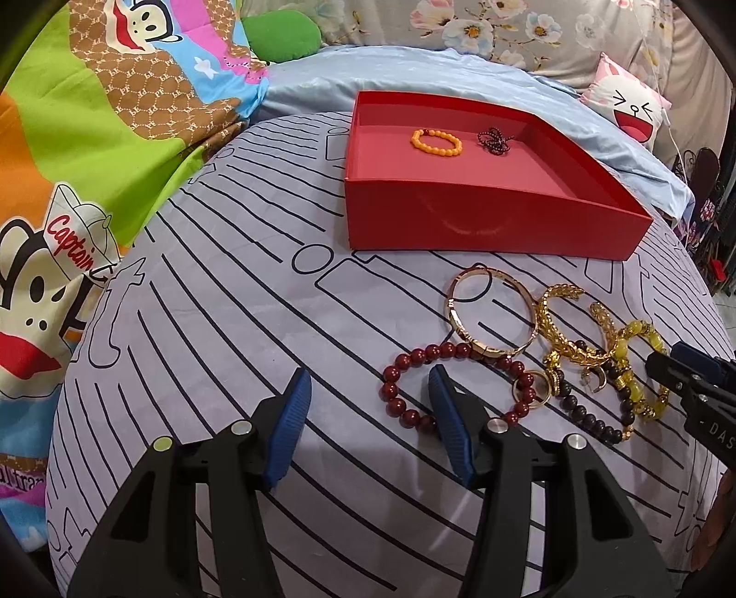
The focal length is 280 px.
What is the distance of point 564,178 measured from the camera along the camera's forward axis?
24.4cm

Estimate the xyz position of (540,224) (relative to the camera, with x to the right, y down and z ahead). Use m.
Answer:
(0.107, -0.047, 0.149)

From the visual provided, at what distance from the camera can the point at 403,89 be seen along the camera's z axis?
38.8 cm

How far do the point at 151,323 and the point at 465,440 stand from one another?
18.0 cm

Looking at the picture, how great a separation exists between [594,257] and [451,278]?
0.133 m

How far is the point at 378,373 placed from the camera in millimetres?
128

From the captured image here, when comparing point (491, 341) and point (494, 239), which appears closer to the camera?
point (491, 341)

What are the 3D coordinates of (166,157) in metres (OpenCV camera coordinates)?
(-0.238, -0.167, 0.240)

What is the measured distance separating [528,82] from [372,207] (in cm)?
109.5

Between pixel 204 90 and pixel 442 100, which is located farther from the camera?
pixel 204 90

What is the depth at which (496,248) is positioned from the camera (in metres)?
0.169

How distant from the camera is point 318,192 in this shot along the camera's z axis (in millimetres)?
217

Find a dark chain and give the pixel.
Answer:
(495, 138)

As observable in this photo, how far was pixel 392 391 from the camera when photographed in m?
0.119

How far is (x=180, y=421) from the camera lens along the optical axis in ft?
0.355

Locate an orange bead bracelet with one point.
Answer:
(436, 141)

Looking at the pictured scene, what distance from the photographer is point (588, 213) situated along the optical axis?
136 millimetres

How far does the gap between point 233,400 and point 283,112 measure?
500mm

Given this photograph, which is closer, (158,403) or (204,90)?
(158,403)
